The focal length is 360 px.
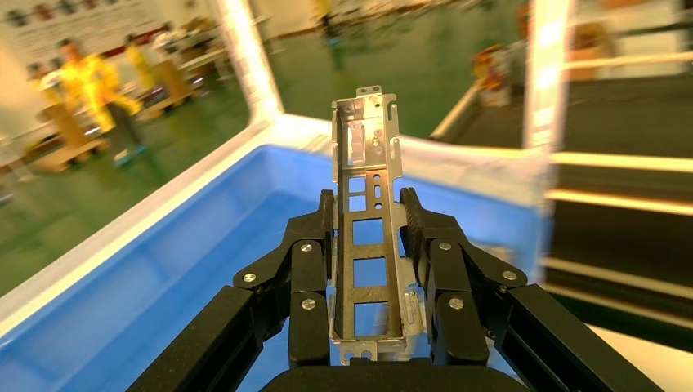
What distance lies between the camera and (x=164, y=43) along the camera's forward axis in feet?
17.081

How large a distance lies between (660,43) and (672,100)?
409 millimetres

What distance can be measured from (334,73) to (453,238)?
4.527 meters

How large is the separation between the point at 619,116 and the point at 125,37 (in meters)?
5.760

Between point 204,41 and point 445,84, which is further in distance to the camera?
point 204,41

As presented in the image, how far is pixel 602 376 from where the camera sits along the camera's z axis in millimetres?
74

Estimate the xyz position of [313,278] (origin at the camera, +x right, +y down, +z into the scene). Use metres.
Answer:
(-0.010, 0.023, 0.105)

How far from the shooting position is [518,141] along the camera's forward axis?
1101 millimetres

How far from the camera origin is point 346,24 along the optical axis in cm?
572.6

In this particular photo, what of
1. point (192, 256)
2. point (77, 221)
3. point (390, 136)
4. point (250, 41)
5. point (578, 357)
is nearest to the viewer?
point (578, 357)

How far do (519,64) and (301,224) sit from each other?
1.438 meters

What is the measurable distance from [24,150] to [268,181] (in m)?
5.344

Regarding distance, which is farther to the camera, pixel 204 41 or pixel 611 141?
pixel 204 41

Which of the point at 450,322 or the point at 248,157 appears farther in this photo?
the point at 248,157

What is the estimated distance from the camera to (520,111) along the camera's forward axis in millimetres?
1238

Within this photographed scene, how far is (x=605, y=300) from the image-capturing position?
105.9 cm

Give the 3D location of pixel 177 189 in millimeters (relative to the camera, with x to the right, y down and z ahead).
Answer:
(-248, -17, 519)

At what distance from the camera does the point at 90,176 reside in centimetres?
361.4

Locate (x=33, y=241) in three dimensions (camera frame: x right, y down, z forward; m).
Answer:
(-2.554, 0.333, 2.864)

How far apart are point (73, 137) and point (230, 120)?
1.802m

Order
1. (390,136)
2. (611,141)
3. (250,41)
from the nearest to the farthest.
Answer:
(390,136) < (250,41) < (611,141)

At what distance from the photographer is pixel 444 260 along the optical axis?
111 mm

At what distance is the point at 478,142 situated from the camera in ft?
3.797
